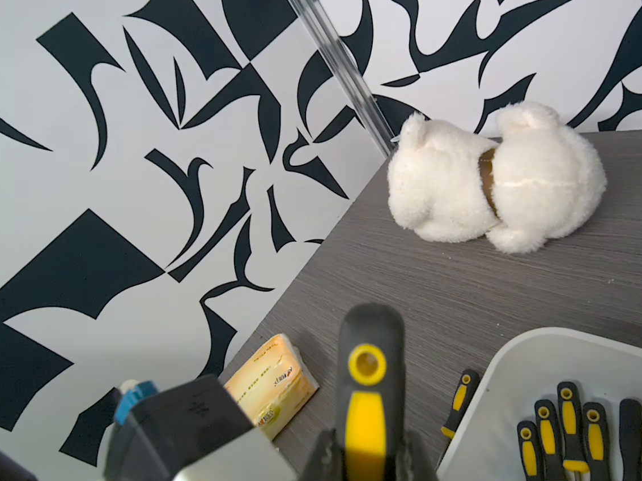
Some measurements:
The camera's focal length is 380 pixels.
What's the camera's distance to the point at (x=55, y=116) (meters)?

Estimated at 0.56 meters.

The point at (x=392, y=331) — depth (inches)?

3 inches or so.

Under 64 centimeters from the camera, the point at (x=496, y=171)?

yes

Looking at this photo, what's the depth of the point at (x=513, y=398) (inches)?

I'd estimate 12 inches.

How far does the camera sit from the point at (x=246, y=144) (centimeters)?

69 centimeters or so.

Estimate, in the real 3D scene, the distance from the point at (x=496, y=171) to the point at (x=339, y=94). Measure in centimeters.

Roughly 46 centimeters in a straight line.

